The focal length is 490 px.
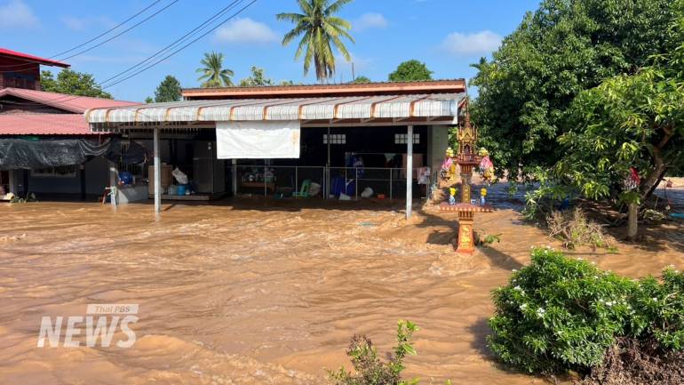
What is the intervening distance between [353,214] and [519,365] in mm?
11150

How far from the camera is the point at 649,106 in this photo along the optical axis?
338 inches

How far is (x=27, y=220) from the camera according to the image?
14.8 m

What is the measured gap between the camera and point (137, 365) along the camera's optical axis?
16.1 ft

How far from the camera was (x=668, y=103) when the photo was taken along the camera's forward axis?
27.6ft

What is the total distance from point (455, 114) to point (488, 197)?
827cm

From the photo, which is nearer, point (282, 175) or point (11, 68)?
point (282, 175)

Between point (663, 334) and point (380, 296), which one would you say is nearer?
point (663, 334)

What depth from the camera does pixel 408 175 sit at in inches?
545

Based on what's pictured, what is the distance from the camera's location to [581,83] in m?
12.3

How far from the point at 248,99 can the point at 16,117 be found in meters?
10.5

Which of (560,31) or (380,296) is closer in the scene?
(380,296)

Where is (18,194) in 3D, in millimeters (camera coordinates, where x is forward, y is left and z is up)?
(20734, 13698, -75)

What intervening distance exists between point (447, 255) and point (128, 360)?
251 inches

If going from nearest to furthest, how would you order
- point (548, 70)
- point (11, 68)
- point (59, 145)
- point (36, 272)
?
point (36, 272) < point (548, 70) < point (59, 145) < point (11, 68)

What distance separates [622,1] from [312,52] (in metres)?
27.3

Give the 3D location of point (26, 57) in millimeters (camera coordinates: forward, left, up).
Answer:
(33250, 21424, 9160)

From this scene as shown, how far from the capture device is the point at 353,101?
48.0 ft

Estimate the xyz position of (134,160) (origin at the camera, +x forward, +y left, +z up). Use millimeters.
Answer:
(18750, 7935, 1223)

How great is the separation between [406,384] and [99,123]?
15.6 meters

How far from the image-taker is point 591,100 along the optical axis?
9.85 metres

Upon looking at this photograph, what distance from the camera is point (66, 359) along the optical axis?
16.5ft

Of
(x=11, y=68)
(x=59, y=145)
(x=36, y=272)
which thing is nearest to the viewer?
(x=36, y=272)
